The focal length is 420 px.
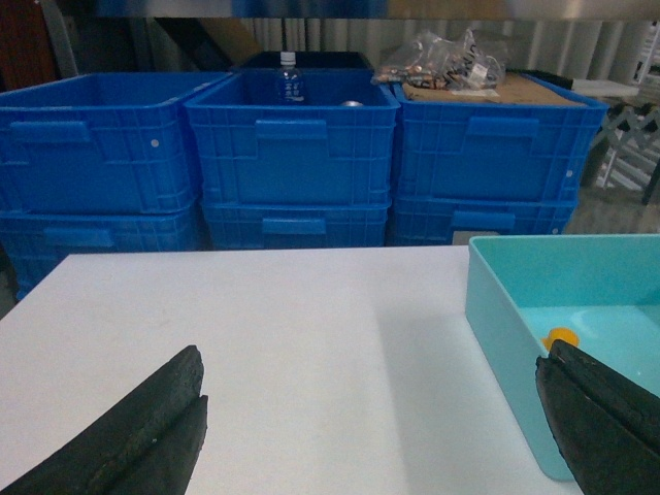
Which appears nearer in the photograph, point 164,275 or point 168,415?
point 168,415

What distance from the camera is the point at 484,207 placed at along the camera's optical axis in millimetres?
709

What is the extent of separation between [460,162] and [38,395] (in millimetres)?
630

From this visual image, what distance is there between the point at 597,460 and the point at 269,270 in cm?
53.8

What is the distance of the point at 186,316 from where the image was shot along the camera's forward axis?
20.12 inches

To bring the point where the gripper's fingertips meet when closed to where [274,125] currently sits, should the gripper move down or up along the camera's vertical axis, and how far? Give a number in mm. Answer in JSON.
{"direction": "up", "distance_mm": 213}

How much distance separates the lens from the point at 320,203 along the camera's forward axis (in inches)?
26.68

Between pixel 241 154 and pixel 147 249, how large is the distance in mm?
213

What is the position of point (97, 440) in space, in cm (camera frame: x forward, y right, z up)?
(6.8, -4.0, -3.0)

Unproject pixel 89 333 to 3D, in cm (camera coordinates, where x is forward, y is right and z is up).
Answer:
(48.2, -29.1, -8.7)

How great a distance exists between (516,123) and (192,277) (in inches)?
20.75

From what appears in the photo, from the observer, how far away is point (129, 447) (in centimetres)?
6.9

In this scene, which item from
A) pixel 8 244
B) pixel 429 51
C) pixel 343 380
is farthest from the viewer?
pixel 429 51

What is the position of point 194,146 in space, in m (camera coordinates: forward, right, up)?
(0.651, -0.228, 0.175)

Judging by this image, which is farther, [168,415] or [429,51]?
[429,51]

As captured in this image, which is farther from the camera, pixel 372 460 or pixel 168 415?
pixel 372 460

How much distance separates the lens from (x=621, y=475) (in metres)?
0.079

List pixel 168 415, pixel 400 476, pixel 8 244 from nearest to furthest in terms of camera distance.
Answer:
pixel 168 415 < pixel 400 476 < pixel 8 244

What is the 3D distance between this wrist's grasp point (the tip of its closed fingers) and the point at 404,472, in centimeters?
28.2

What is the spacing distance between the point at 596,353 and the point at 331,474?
0.317 m

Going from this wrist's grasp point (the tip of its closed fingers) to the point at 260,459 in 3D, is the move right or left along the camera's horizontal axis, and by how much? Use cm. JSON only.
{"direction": "left", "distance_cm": 7.5}

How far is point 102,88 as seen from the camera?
870 mm

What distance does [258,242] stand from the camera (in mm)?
713

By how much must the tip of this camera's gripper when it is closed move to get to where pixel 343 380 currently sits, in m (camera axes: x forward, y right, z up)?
(0.320, -0.005, -0.100)

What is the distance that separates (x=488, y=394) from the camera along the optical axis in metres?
0.404

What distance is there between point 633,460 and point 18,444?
45.3cm

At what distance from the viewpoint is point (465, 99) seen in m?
0.751
